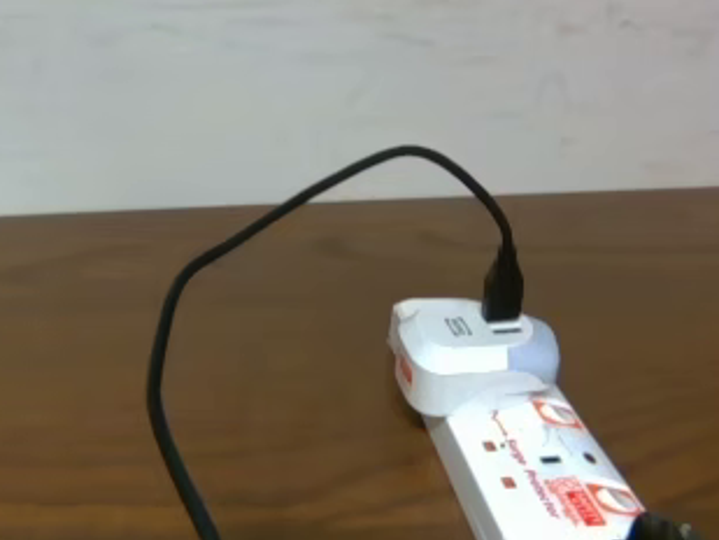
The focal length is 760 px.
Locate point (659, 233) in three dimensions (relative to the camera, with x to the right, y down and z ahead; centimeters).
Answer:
(21.5, -2.5, 60.4)

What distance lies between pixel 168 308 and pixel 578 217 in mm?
331

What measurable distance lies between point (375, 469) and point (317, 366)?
0.086 meters

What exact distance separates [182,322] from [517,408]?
0.208 metres

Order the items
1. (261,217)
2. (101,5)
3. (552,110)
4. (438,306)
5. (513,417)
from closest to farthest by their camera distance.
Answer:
(513,417) < (438,306) < (101,5) < (261,217) < (552,110)

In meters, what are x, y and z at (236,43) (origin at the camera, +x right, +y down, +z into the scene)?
(-0.093, -0.168, 0.565)

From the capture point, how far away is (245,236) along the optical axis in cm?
56.7

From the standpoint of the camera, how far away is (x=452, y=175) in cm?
64.6

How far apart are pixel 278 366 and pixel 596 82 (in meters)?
0.366

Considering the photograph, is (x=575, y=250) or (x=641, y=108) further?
(x=641, y=108)

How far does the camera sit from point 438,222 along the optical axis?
601mm

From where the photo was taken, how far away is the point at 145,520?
1.020 feet

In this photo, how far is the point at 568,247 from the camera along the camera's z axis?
57.6 cm

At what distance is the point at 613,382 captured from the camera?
433mm

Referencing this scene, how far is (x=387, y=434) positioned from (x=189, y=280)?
0.657ft

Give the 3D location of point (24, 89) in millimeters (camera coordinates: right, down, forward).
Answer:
(-253, -138, 545)

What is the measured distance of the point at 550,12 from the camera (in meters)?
0.602

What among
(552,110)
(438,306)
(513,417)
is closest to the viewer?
(513,417)

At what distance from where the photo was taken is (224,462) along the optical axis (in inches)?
13.73

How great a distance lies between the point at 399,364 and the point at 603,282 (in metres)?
0.206

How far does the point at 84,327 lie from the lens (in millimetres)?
451

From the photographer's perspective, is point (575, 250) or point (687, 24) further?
point (687, 24)

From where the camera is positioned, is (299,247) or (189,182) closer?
(299,247)
